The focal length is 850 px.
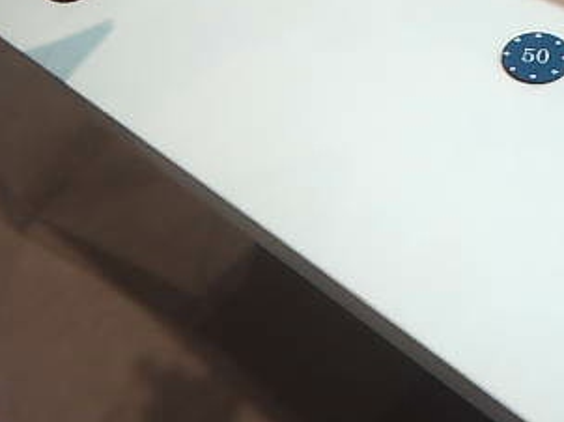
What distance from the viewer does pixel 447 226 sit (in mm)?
410

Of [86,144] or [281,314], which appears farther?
[86,144]

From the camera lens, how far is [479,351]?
1.219 feet

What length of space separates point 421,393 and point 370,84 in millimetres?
713

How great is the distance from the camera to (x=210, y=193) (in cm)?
45.0

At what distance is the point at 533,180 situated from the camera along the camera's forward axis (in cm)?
41.6

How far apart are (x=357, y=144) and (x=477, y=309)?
114mm

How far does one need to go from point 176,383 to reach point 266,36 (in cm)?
76.7

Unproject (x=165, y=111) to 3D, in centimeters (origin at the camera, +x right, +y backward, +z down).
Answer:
(-6.7, -49.1, -5.7)

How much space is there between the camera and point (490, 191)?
41.6cm

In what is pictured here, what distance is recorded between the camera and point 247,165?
45.6 cm

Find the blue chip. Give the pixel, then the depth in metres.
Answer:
(538, 58), 0.458 metres

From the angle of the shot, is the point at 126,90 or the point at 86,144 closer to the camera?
the point at 126,90

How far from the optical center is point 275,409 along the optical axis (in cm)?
113.7

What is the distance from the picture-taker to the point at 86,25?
0.547 meters

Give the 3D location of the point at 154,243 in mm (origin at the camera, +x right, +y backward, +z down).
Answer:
(-194, -1328, 48)

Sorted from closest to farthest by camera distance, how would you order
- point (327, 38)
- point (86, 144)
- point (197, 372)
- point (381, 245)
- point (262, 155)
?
1. point (381, 245)
2. point (262, 155)
3. point (327, 38)
4. point (197, 372)
5. point (86, 144)

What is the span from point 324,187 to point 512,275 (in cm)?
10.6
